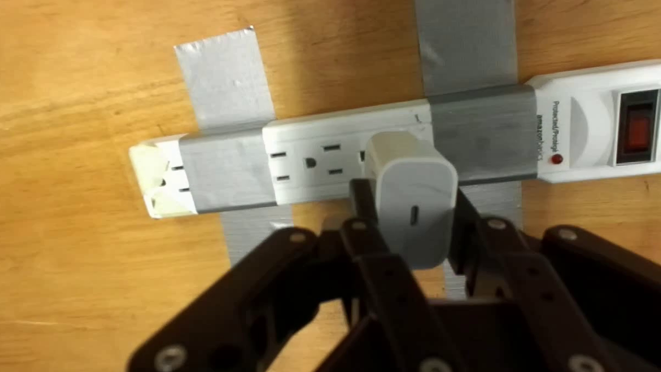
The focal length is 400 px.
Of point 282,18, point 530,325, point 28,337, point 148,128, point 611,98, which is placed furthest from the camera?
point 28,337

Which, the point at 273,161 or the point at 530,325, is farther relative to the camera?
the point at 273,161

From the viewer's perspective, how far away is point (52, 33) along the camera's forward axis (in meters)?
0.235

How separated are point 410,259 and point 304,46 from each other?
129 mm

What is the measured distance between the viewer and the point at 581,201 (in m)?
0.214

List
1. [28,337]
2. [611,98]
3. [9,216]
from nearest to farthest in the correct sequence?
[611,98], [9,216], [28,337]

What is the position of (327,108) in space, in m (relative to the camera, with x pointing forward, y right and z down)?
(0.222, -0.001, -0.043)

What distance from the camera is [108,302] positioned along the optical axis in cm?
28.4

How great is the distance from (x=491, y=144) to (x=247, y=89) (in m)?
0.133

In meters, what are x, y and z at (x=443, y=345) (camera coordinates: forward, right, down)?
(0.071, 0.020, 0.028)

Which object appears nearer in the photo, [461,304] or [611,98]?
[461,304]

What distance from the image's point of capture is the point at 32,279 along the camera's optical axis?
28.9cm

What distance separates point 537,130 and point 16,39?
29.3 centimetres

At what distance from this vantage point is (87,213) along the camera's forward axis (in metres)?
0.266

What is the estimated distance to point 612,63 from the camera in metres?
0.193

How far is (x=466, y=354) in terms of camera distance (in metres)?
0.078

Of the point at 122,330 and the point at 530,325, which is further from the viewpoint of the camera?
the point at 122,330

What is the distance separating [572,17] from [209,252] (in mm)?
239

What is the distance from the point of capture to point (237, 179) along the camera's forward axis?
215 mm

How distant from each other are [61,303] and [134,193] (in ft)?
0.363

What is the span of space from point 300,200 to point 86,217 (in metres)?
0.155

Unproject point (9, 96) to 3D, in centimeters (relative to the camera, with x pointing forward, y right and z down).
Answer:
(25.1, -19.7, -5.5)

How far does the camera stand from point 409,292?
0.086 m
